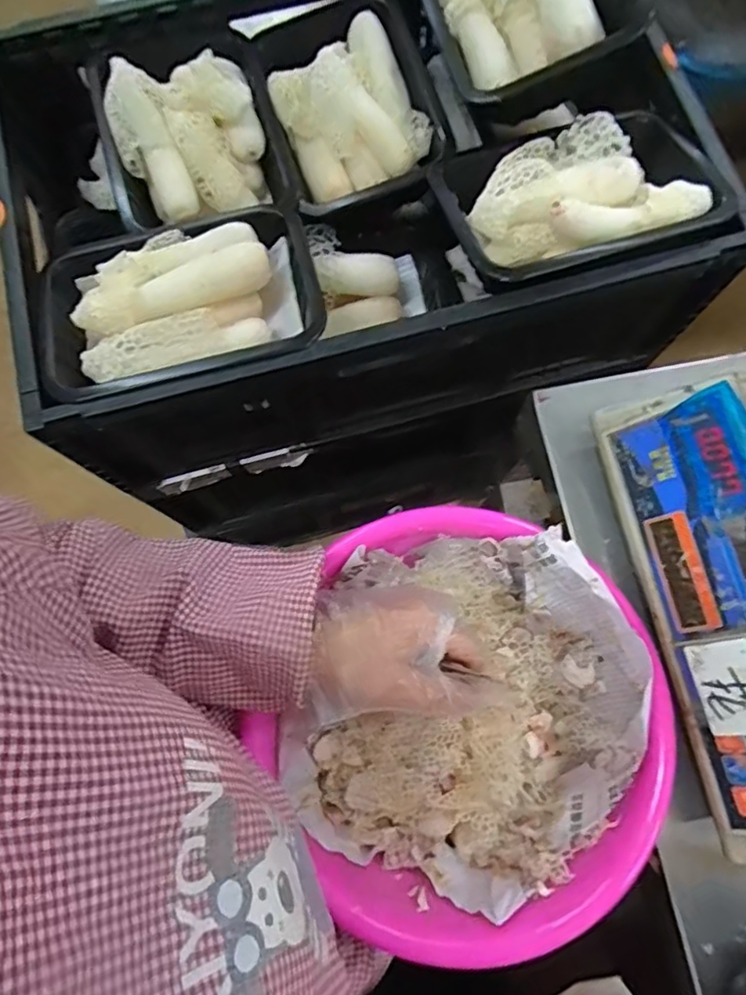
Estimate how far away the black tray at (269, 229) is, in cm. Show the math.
Edges: (39, 335), (315, 271)
True size ~ 23.6 cm
Size in pixels = sqrt((315 - 39)**2 + (335 - 271)**2) = 283 px
Focal length ~ 590 px
Distance from the camera = focal length * true size / size in pixels = 590 * 23.6 / 283 = 49.2 cm
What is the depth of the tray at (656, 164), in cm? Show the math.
Edges: (453, 232), (716, 167)
True size ~ 22.7 cm
Size in pixels = sqrt((716 - 453)**2 + (232 - 167)**2) = 271 px
Distance from the camera = focal length * true size / size in pixels = 590 * 22.7 / 271 = 49.4 cm
